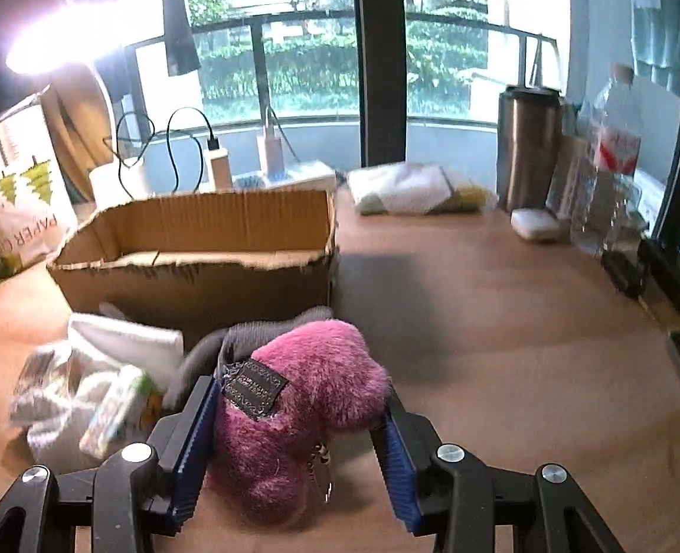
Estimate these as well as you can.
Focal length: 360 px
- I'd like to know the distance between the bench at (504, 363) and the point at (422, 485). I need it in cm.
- 21.3 centimetres
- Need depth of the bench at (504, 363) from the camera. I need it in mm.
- 253 millimetres
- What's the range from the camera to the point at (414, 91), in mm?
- 1899 millimetres
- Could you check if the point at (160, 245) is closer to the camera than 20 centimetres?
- no
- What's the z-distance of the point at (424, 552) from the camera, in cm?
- 14.8 centimetres
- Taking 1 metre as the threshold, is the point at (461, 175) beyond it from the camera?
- no
